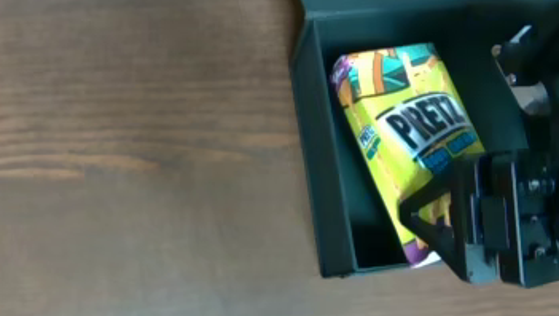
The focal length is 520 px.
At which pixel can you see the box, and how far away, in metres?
(346, 206), 0.348 metres

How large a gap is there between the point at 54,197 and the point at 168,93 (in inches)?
4.89

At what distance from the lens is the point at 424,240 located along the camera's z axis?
1.033 feet

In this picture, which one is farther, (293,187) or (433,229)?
(293,187)

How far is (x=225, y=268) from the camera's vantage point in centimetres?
40.2

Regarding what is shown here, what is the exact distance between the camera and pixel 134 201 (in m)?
0.405

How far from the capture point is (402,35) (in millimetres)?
413

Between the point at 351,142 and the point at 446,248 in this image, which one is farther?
the point at 351,142

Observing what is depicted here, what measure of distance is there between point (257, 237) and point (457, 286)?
16.9 centimetres

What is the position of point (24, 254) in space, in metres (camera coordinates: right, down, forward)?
(-0.198, 0.074, 0.383)

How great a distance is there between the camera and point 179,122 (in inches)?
16.81

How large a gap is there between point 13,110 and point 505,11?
39.1 cm

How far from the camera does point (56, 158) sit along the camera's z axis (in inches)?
15.94

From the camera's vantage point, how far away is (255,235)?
41.2 cm

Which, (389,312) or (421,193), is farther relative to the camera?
(389,312)

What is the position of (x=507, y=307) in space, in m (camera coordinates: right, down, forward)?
(0.186, 0.122, 0.427)

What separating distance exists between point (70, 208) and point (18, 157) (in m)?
0.060

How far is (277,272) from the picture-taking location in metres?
0.407
